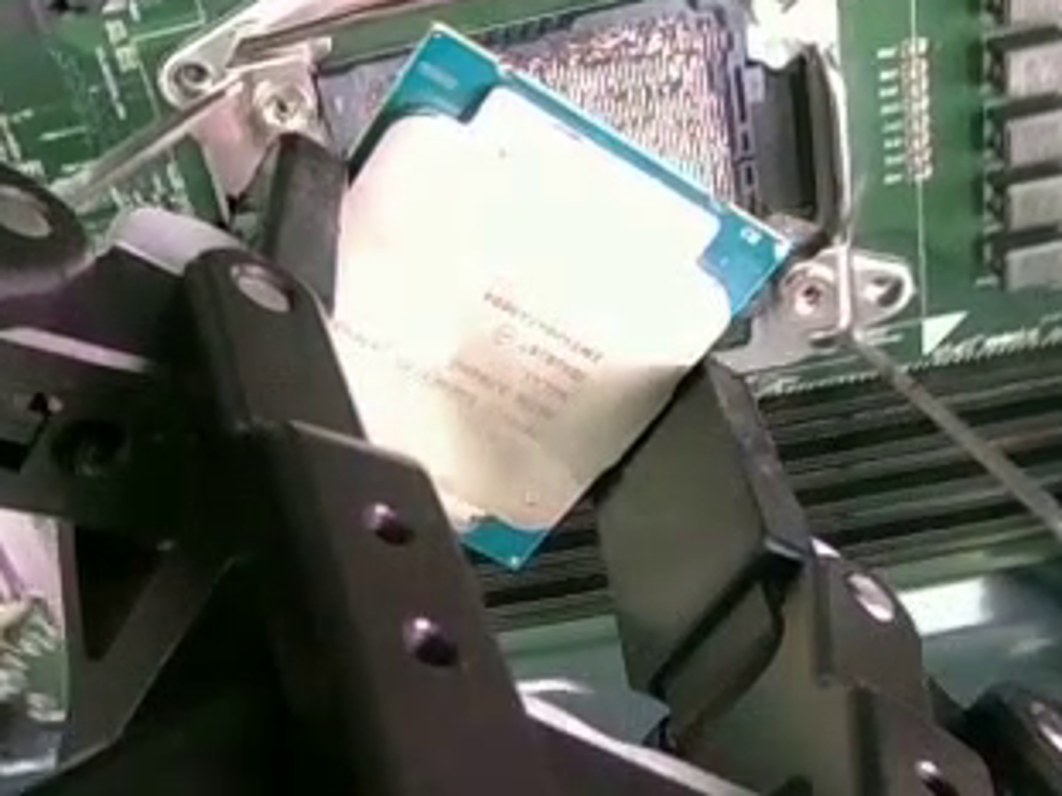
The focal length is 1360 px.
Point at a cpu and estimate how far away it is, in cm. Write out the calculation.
Pixel: (561, 302)
Opposite edges: (344, 208), (659, 412)
Size in the image = √((659 - 344)² + (412 - 208)²) = 375 px
True size ≈ 4.2 cm
Distance = focal length · true size / size in the image = 1360 · 4.2 / 375 = 15.2 cm
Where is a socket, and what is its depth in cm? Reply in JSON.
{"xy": [664, 76], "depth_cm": 19.0}
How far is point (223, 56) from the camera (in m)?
0.190
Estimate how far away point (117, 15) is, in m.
0.189
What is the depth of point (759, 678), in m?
0.115
